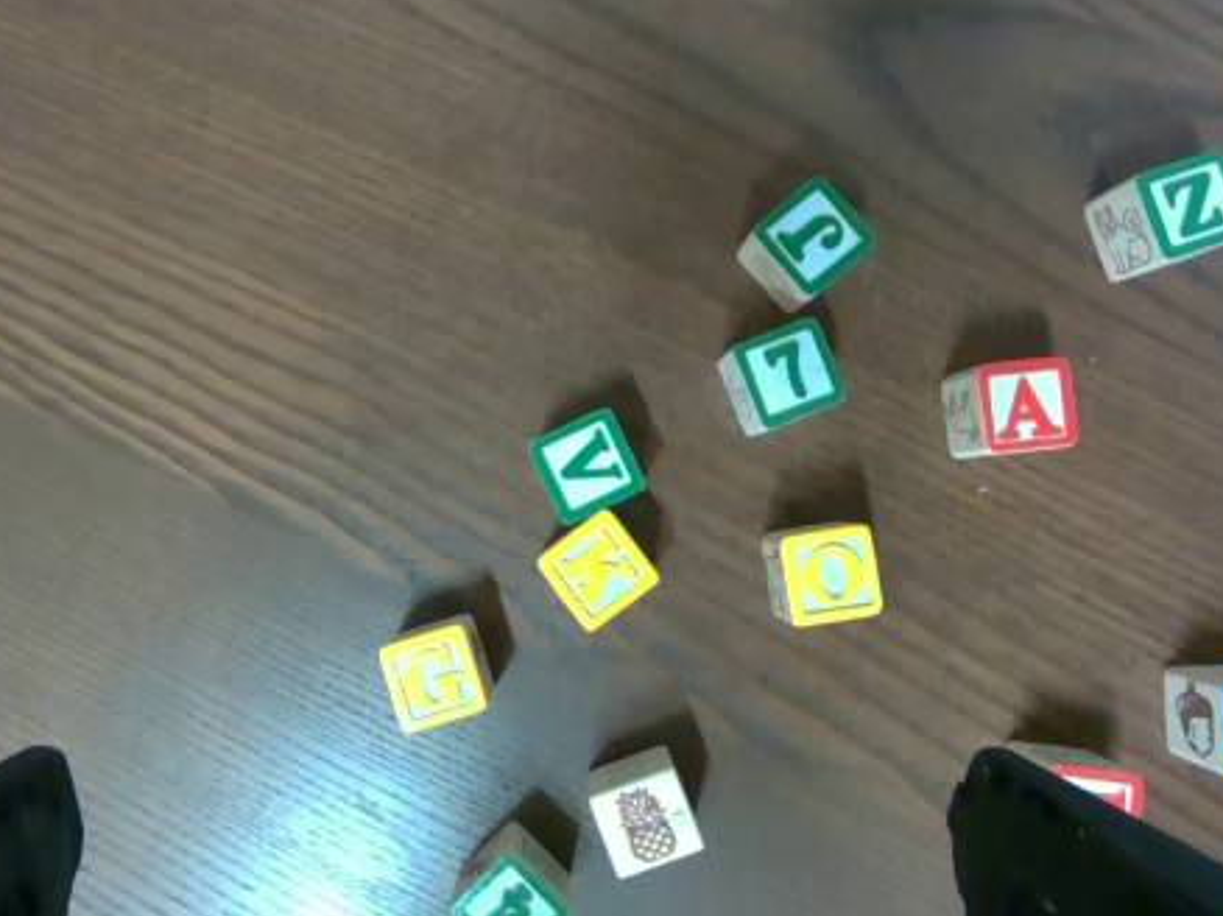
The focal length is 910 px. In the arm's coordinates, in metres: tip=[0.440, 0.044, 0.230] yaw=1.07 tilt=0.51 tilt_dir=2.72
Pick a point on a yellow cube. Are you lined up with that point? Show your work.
Yellow cube: pixel (601, 576)
Going straight down, the gripper lands at: (529, 607)
Offset right in the picture ~ 0.025 m
Offset up in the picture ~ 0.013 m
Picture right, in the arm's axes = (cos(yaw), sin(yaw)) = (cos(1.07), sin(1.07)) = (0.480, 0.877)
Picture up, in the arm's axes = (-sin(yaw), cos(yaw)) = (-0.877, 0.480)
Move = offset right * picture right + offset up * picture up = 0.025 * (0.480, 0.877) + 0.013 * (-0.877, 0.480) = (0.001, 0.028) m
Goal = tip + move = (0.440, 0.044) + (0.001, 0.028) = (0.441, 0.072) m
Length of the move = sqrt(0.001**2 + 0.028**2) = 0.028 m
Lined up (within 0.02 m)? 0.028 >= 0.02, so no
